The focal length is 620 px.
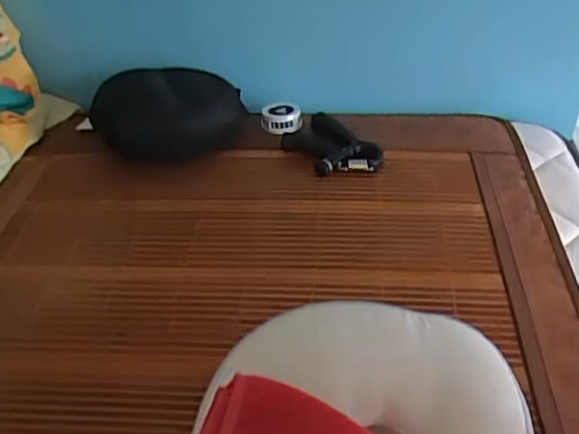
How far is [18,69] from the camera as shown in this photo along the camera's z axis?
3.113 ft

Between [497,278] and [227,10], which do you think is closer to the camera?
[497,278]

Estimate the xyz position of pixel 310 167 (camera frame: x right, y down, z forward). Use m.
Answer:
(0.028, -0.068, 0.844)

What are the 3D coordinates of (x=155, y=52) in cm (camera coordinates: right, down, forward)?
(-19.5, -24.0, 89.9)

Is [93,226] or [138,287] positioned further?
[93,226]

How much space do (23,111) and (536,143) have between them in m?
0.794

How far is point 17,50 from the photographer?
0.946m

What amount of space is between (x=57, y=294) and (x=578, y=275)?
58.3 cm

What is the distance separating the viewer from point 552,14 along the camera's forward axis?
0.833 m

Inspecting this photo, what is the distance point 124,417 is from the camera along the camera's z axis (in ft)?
1.862

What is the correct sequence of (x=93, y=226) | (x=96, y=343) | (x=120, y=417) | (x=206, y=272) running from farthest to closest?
(x=93, y=226) > (x=206, y=272) > (x=96, y=343) > (x=120, y=417)

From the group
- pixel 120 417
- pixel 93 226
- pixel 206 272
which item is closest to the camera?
pixel 120 417

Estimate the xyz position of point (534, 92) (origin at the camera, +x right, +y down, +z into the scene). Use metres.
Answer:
(0.375, -0.190, 0.942)

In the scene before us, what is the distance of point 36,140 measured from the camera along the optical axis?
0.947 metres

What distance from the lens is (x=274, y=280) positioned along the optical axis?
697 mm

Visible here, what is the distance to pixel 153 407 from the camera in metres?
0.574

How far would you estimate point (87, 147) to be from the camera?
3.086 feet

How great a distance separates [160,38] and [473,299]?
543 millimetres

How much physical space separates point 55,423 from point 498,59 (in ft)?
2.402

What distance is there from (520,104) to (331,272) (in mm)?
469

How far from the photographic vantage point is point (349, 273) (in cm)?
69.4

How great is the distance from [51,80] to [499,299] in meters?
0.789

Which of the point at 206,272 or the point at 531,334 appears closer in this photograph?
the point at 531,334
